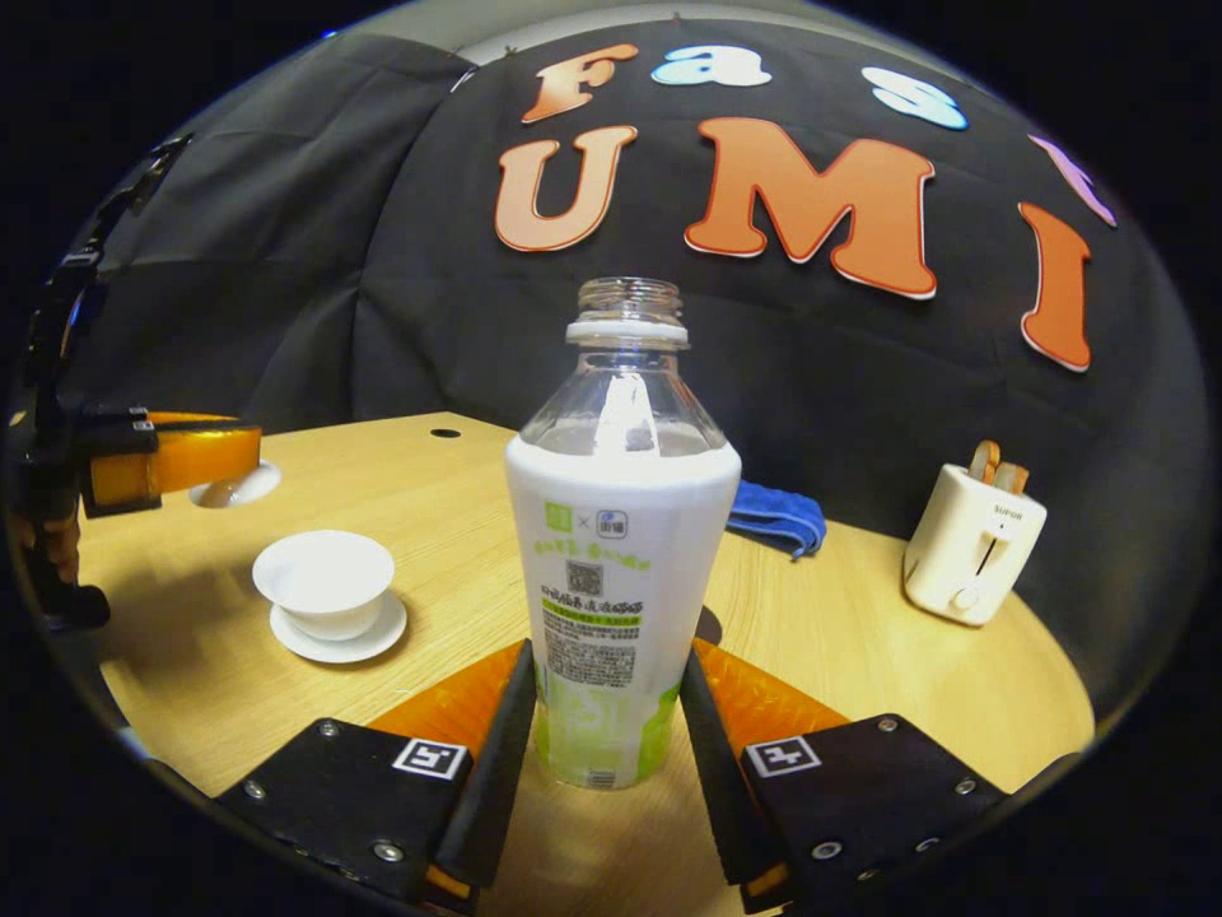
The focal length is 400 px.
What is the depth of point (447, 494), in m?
0.433
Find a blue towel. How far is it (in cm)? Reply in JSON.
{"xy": [778, 513], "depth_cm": 40.6}
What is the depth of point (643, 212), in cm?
46.5
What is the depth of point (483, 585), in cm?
29.0
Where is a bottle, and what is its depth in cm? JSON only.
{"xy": [619, 460], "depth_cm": 8.0}
